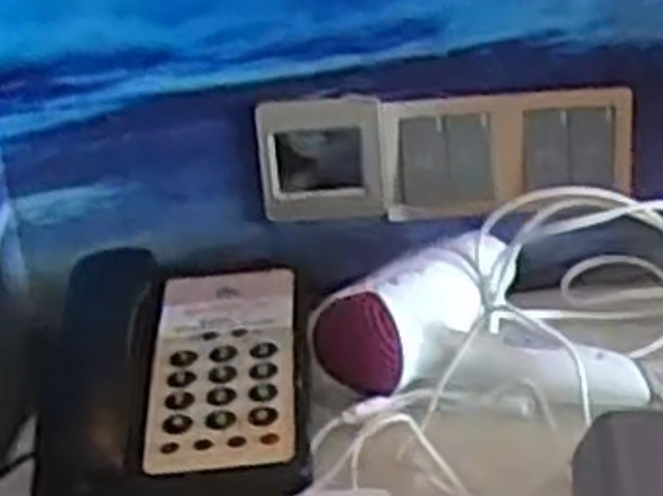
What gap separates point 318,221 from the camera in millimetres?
909

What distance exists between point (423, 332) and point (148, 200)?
0.797 feet

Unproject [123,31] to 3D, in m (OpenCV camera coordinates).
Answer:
(-0.134, -0.139, 0.824)

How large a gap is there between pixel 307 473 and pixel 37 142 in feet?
1.05

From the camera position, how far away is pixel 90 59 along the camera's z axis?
0.83m

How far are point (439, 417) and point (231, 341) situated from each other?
0.443ft

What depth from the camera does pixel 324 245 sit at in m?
0.92

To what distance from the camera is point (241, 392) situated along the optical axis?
0.74 m

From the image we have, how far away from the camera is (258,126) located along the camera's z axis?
0.87 m

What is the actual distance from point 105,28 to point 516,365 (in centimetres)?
34.1

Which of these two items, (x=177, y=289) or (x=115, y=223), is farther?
(x=115, y=223)

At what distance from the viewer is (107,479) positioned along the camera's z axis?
0.70m

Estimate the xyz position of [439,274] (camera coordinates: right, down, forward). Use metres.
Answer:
(0.070, 0.017, 0.814)

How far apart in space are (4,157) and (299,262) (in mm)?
219

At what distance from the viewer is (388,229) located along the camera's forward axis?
90.9cm

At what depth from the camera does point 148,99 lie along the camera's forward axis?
854 millimetres

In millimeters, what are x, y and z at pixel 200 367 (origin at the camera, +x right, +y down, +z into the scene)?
(-78, 72, 758)

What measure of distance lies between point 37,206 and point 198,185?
0.370 feet

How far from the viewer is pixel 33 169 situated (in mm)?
881
